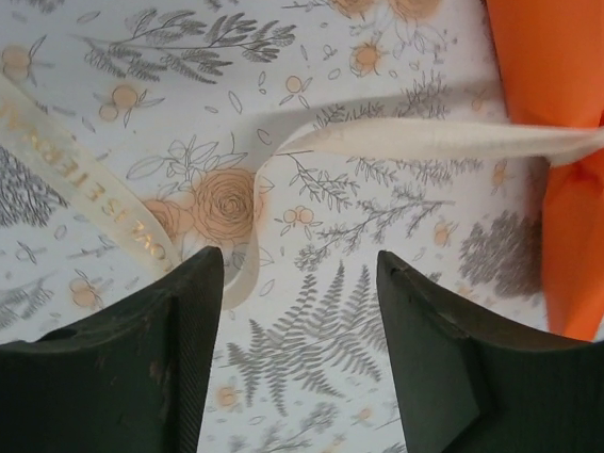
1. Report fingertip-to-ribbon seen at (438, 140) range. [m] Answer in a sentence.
The ribbon seen at (438, 140) is 0.138 m away.
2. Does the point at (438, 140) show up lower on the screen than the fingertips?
No.
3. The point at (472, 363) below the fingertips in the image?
Yes.
